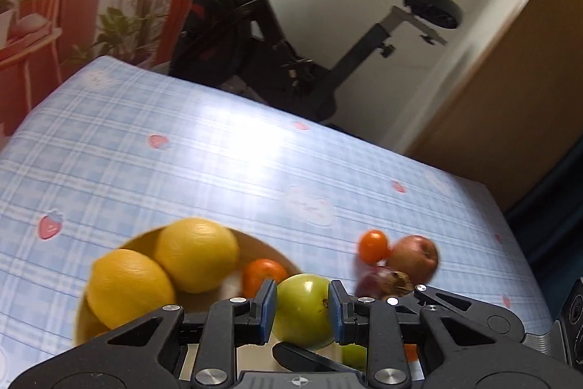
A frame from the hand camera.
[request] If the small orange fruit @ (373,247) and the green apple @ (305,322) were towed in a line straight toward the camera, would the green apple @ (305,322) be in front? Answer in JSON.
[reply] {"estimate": "yes"}
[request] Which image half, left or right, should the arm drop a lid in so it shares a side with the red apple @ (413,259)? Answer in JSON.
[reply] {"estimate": "right"}
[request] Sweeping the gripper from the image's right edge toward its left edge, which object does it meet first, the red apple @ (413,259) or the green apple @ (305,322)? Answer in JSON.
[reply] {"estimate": "the red apple"}
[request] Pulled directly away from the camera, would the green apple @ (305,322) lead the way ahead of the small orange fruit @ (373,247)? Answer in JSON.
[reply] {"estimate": "no"}
